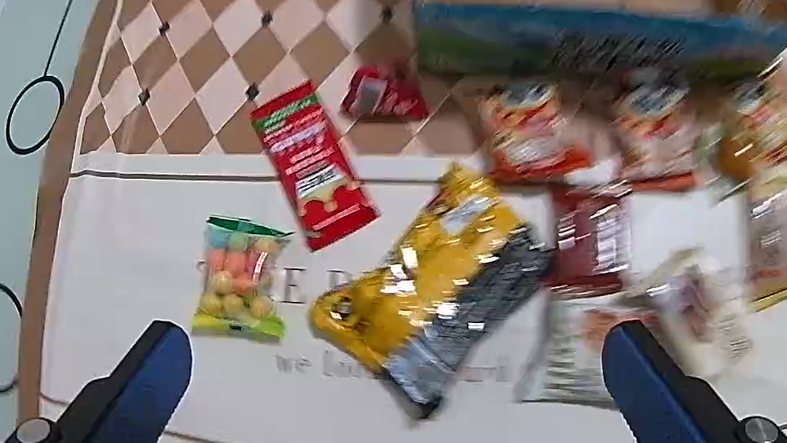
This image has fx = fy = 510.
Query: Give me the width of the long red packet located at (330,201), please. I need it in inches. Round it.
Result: 2 in.
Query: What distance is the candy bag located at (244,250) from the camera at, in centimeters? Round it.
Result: 40 cm.
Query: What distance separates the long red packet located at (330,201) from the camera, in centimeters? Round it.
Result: 41 cm.
